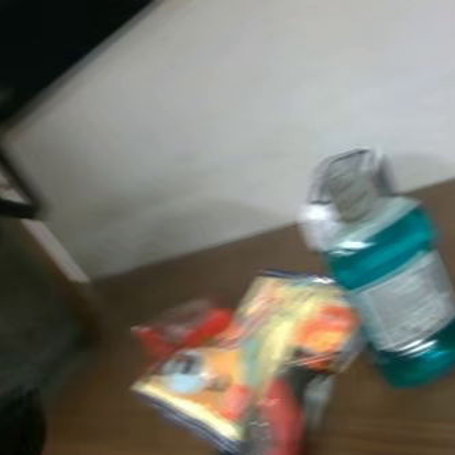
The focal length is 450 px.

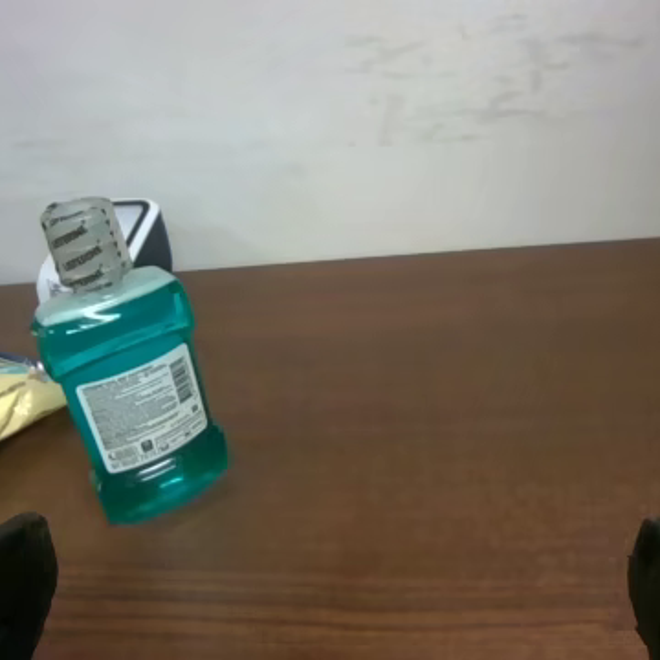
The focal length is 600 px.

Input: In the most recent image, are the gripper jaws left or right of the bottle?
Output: Right.
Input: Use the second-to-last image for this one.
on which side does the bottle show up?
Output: Right.
